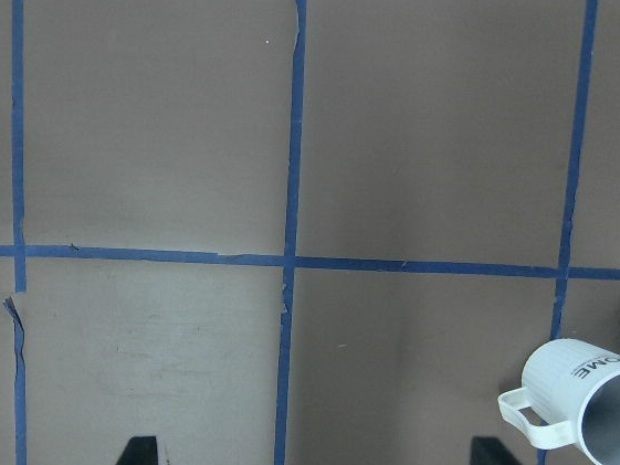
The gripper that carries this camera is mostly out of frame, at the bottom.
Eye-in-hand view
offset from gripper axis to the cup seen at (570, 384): right 0.213 m; down 0.058 m
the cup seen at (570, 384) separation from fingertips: 0.313 m
